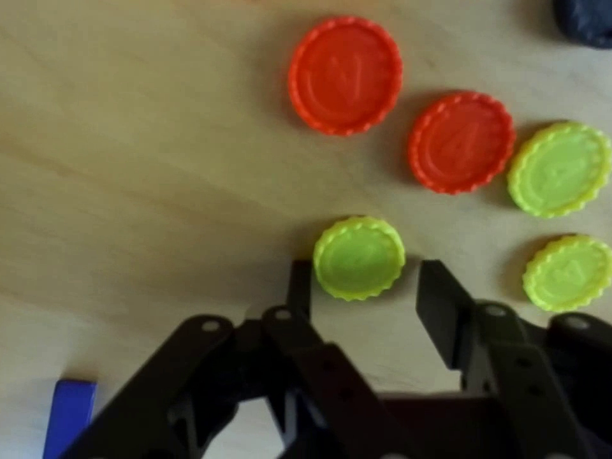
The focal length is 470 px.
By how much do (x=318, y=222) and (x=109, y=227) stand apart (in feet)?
0.228

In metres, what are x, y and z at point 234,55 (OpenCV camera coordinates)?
(-0.020, -0.048, 0.129)

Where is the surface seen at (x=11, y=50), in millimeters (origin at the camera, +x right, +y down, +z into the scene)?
(-79, -48, 122)

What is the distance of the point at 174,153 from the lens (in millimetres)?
141

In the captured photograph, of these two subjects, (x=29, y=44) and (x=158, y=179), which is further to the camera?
(x=158, y=179)

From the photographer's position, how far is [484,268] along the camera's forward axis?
0.584 ft

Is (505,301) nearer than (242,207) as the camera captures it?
No

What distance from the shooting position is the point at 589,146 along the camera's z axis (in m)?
0.152

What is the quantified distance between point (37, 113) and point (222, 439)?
15.7cm

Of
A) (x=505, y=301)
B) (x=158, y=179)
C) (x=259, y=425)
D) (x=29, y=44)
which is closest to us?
(x=29, y=44)

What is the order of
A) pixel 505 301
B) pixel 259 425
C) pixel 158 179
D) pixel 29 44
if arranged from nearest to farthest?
1. pixel 29 44
2. pixel 158 179
3. pixel 505 301
4. pixel 259 425

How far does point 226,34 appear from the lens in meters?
0.126

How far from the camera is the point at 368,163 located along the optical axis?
0.151m

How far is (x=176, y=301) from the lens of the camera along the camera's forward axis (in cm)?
17.0

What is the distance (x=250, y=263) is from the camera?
16.5 cm

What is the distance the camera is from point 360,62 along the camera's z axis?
130mm

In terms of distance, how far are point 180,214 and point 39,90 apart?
53 millimetres

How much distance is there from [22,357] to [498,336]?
168mm

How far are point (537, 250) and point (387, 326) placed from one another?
62mm

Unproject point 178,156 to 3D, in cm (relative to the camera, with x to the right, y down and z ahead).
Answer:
(-3.9, -2.2, 14.2)

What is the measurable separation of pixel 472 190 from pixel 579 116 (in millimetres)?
40

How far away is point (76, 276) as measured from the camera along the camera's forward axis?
0.524 feet

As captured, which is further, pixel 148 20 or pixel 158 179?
pixel 158 179
